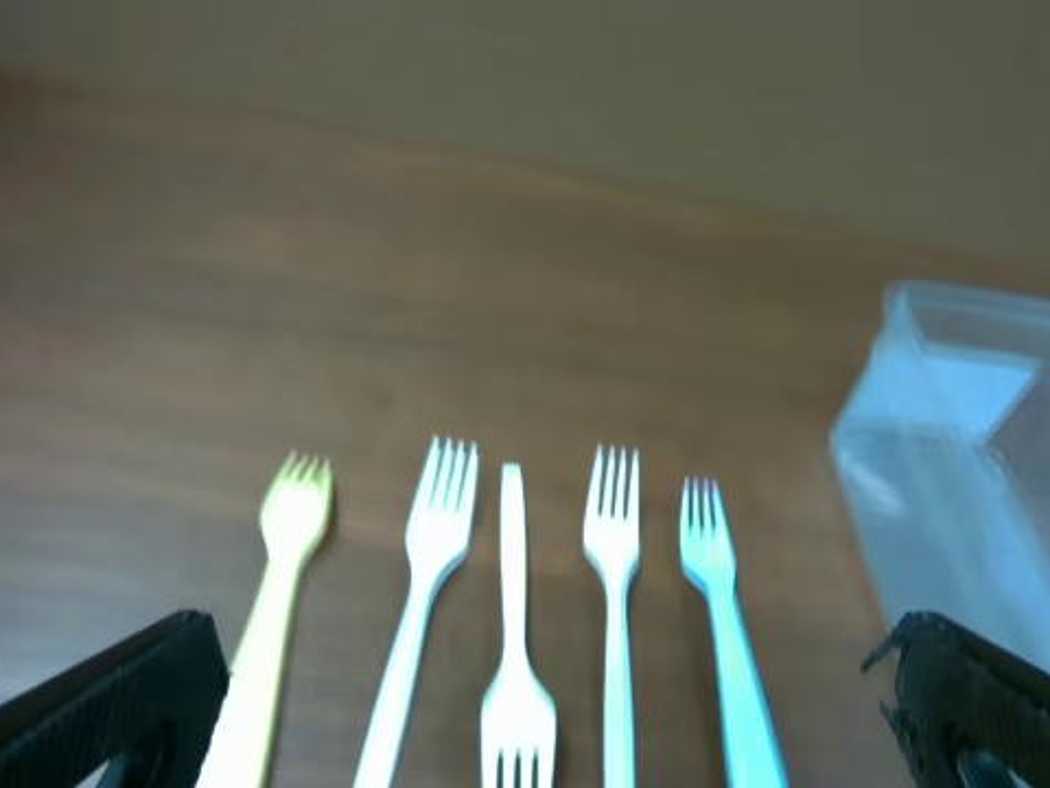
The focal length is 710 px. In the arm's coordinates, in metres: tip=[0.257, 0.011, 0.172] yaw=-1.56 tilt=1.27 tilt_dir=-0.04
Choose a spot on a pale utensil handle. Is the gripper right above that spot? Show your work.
Pale utensil handle: at (243, 734)
Going straight down, the gripper lands: below the picture
Gap right in the picture ≈ -0.080 m
Gap up in the picture ≈ 0.051 m
Picture right, in the arm's axes = (cos(yaw), sin(yaw)) = (cos(-1.56), sin(-1.56)) = (0.011, -1.000)
Picture up, in the arm's axes = (-sin(yaw), cos(yaw)) = (1.000, 0.011)
Move = gap right × picture right + gap up × picture up = -0.080 × (0.011, -1.000) + 0.051 × (1.000, 0.011) = (0.050, 0.081) m
Goal = tip + move = (0.257, 0.011) + (0.050, 0.081) = (0.307, 0.092) m
Distance to move = √(0.050² + 0.081²) = 0.095 m
Lined up (within 0.02 m)? 0.095 ≥ 0.02, so no
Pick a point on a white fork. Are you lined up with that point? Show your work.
White fork: at (613, 500)
Going straight down, the gripper lands: below the picture
Gap right in the picture ≈ 0.057 m
Gap up in the picture ≈ 0.174 m
Picture right, in the arm's axes = (cos(yaw), sin(yaw)) = (cos(-1.56), sin(-1.56)) = (0.011, -1.000)
Picture up, in the arm's axes = (-sin(yaw), cos(yaw)) = (1.000, 0.011)
Move = gap right × picture right + gap up × picture up = 0.057 × (0.011, -1.000) + 0.174 × (1.000, 0.011) = (0.175, -0.055) m
Goal = tip + move = (0.257, 0.011) + (0.175, -0.055) = (0.432, -0.044) m
Distance to move = √(0.175² + (-0.055)²) = 0.183 m
Lined up (within 0.02 m)? 0.183 ≥ 0.02, so no
